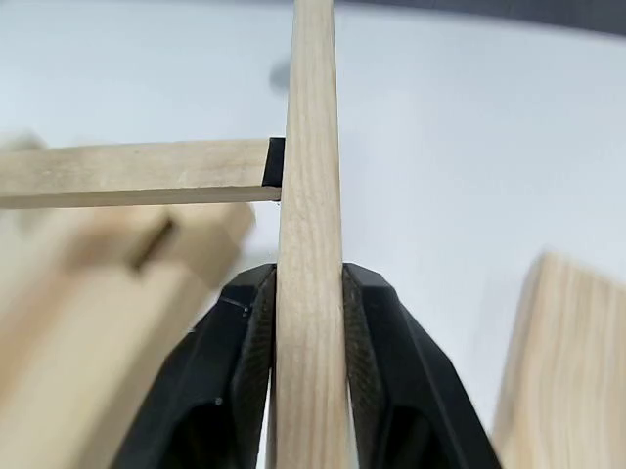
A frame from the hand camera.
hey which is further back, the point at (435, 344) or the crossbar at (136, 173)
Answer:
crossbar at (136, 173)
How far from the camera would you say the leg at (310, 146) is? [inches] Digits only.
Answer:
4.3
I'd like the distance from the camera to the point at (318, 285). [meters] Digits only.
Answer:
0.087
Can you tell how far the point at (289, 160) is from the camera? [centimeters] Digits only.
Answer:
10.7
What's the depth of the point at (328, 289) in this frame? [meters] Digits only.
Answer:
0.087
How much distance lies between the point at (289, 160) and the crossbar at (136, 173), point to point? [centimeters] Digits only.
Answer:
6.3
